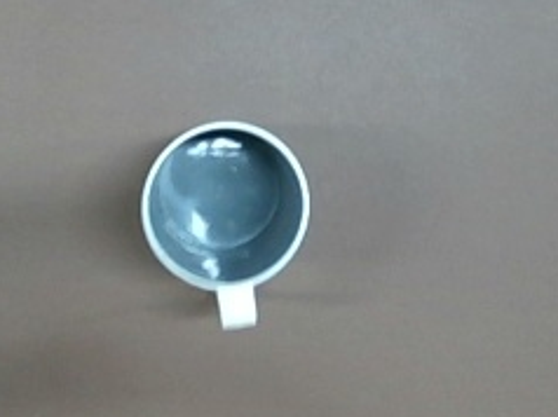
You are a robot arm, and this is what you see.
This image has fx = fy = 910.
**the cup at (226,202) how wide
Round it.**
9 cm

